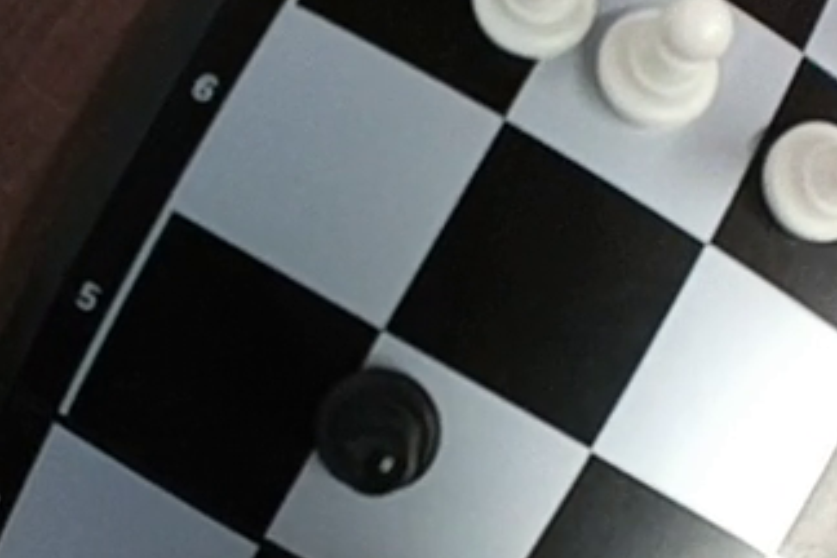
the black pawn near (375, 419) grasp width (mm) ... 15
